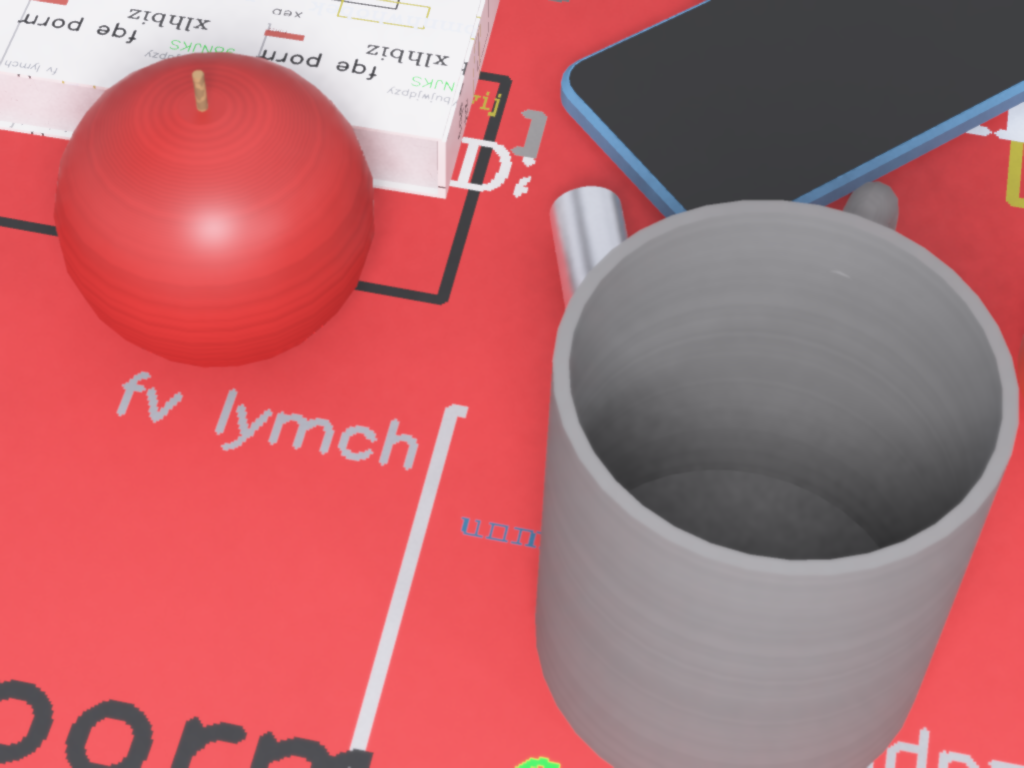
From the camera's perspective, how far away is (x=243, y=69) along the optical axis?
466mm

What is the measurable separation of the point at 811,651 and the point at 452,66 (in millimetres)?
212

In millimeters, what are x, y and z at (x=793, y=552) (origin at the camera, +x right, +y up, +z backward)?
(64, -38, -466)

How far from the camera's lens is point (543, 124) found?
54.9 cm

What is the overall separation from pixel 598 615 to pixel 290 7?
21.6 centimetres

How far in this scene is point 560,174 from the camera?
0.538 m

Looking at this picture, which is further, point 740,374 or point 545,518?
point 740,374

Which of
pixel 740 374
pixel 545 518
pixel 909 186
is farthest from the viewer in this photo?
pixel 909 186

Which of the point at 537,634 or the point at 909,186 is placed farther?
the point at 909,186

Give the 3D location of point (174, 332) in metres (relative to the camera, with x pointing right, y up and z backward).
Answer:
(-0.076, 0.012, -0.461)

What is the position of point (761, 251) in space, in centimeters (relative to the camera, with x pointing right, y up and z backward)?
(5.0, 2.7, -41.6)

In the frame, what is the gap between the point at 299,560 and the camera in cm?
46.6

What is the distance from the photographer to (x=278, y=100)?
46.1 centimetres

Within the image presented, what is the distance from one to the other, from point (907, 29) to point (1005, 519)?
154mm

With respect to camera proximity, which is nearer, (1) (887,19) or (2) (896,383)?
(2) (896,383)

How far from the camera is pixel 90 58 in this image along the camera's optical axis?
20.78 inches

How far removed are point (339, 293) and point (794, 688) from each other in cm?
14.8

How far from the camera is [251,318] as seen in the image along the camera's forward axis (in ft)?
1.507

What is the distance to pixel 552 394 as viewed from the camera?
0.384 metres

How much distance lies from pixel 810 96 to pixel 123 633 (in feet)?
0.755

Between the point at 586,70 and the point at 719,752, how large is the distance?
0.210 metres

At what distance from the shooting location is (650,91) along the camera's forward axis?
1.789 feet

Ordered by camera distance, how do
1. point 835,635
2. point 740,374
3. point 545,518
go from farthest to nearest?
point 740,374
point 545,518
point 835,635
